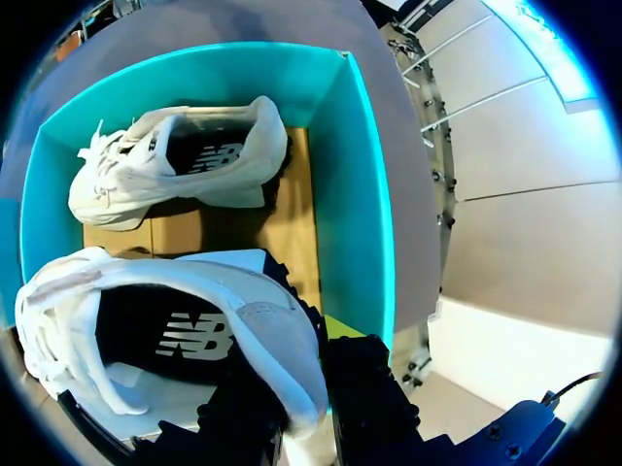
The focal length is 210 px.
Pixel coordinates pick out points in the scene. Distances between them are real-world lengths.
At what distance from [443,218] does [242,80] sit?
1.579 metres

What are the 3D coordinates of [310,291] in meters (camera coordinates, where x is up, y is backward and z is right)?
(-0.068, -0.252, 0.001)

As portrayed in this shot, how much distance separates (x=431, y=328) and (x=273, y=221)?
56.37 inches

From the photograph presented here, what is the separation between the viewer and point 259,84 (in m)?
0.156

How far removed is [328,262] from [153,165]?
193 mm

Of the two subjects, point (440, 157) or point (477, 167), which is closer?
point (477, 167)

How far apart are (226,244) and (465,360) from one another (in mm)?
1465

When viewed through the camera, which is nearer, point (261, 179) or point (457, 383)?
point (261, 179)

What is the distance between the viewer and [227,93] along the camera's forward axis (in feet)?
0.522

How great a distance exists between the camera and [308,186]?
254mm

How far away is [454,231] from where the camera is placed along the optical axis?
122.6cm

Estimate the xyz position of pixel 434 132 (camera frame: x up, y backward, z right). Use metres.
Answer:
(0.898, -1.345, 1.070)

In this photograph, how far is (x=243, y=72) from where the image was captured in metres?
0.133

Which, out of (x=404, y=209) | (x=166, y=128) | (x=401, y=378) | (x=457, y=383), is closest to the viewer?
(x=166, y=128)

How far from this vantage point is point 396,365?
1.246 meters

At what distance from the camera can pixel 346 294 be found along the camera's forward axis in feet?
0.612

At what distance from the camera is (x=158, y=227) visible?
0.666 feet

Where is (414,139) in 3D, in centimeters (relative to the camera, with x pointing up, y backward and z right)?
(18.3, -31.5, 19.5)

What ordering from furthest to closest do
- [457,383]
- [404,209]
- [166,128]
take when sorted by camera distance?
[457,383] > [404,209] > [166,128]

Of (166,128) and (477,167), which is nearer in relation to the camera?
(166,128)

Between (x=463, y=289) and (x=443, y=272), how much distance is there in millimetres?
238

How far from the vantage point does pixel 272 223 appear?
242mm

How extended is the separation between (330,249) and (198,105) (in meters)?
0.218
